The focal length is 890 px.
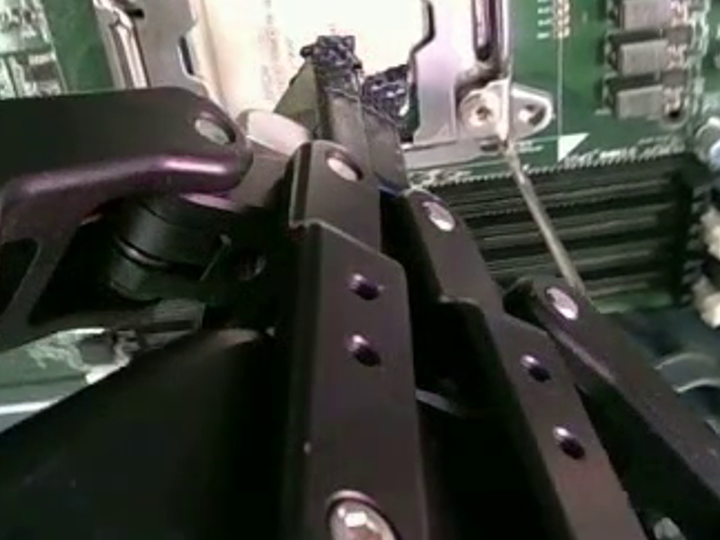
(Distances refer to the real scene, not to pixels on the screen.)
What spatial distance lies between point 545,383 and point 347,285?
0.076 feet

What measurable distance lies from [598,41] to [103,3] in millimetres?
104

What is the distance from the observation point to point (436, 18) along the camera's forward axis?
17.4cm

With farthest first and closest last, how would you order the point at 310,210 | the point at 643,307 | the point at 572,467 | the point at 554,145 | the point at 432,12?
the point at 643,307
the point at 554,145
the point at 432,12
the point at 310,210
the point at 572,467

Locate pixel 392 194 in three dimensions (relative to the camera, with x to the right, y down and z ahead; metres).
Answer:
(0.005, -0.011, 0.129)

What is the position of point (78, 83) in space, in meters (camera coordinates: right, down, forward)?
(-0.061, -0.040, 0.183)

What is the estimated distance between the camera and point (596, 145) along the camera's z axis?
0.205 metres

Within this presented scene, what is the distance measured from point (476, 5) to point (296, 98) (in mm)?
47

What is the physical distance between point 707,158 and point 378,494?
0.157 meters

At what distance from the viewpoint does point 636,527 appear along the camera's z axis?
82 mm

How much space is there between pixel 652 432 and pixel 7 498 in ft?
0.245

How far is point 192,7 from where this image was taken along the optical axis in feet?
0.553

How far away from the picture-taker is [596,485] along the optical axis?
85 mm

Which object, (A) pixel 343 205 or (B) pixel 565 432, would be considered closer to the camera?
(B) pixel 565 432

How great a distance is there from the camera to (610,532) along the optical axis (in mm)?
79

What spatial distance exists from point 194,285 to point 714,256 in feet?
0.457

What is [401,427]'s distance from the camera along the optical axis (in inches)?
3.04

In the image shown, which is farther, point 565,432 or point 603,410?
point 603,410

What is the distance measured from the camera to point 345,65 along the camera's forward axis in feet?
0.524

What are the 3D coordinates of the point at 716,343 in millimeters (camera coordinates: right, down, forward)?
(87, 17, 229)

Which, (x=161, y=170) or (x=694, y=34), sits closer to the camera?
(x=161, y=170)

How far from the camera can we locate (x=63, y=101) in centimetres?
9.8

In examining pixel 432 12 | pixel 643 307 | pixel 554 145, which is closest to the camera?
pixel 432 12
